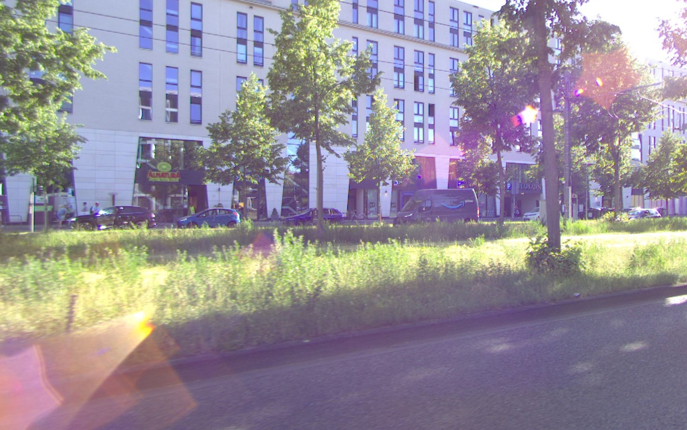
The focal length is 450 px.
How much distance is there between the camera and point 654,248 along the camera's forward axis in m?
9.19

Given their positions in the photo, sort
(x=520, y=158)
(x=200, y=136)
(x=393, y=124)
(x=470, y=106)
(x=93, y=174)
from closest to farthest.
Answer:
(x=470, y=106) < (x=393, y=124) < (x=93, y=174) < (x=200, y=136) < (x=520, y=158)

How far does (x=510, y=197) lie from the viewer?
196ft

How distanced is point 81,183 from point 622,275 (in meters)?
38.3

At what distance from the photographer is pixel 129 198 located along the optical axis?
1482 inches

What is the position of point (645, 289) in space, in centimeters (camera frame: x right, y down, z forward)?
(480, 114, 686)

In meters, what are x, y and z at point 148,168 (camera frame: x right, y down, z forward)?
(-16.13, -3.71, 38.26)

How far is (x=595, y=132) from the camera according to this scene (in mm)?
27520

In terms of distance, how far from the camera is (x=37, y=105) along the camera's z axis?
15700mm

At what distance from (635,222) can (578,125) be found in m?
6.37

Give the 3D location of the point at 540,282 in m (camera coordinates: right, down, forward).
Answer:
(2.99, 0.98, 6.63)

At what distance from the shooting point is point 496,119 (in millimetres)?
21399

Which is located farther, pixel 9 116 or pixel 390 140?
pixel 390 140

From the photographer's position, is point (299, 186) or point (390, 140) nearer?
point (390, 140)

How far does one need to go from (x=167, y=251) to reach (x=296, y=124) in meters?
7.51

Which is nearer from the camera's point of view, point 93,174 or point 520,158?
point 93,174

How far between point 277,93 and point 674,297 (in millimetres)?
15046

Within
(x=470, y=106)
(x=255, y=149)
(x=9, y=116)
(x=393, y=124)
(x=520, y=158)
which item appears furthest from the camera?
(x=520, y=158)

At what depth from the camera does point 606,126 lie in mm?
25865

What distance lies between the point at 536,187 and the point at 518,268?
57.0 m

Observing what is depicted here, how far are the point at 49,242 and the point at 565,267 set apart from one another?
13375 millimetres

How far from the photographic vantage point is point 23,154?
22514 mm

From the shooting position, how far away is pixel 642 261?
28.8 feet
